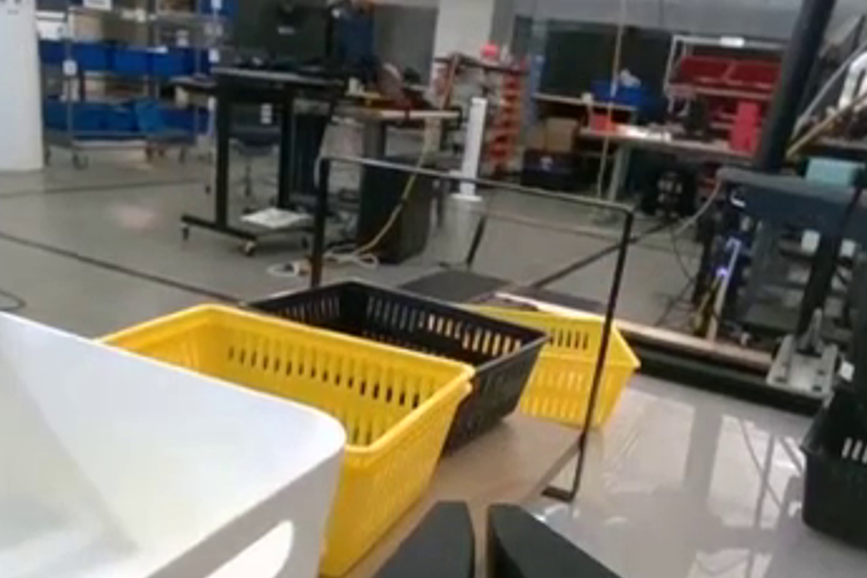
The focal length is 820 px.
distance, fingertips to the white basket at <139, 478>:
0.26 meters
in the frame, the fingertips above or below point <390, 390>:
below
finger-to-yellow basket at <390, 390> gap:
0.36 meters
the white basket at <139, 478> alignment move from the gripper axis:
0.12 meters to the left; 0.09 meters down
